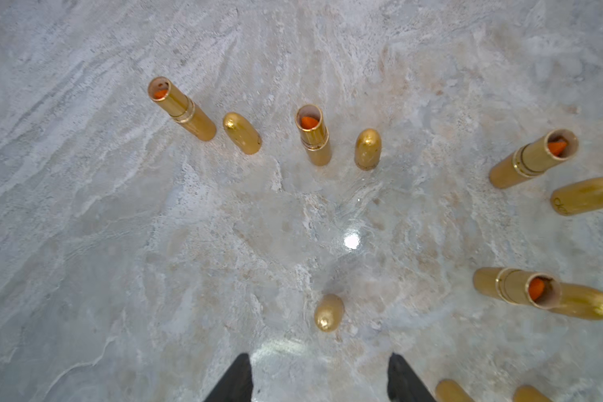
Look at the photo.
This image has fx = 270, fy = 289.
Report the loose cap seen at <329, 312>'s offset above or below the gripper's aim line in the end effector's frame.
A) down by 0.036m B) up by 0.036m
A
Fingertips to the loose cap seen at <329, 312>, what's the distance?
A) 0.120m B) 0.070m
B
